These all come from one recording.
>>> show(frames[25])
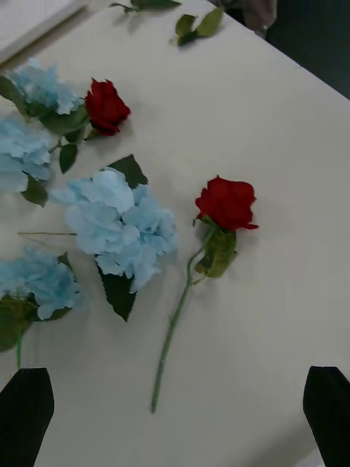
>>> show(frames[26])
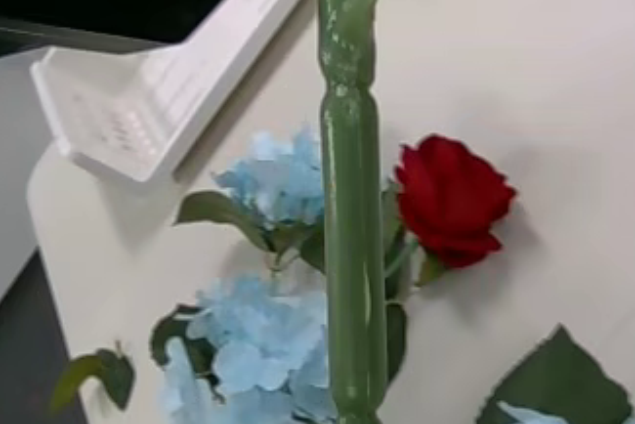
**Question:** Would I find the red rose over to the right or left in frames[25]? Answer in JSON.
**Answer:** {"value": "left"}

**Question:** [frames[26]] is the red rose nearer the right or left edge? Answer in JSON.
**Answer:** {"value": "right"}

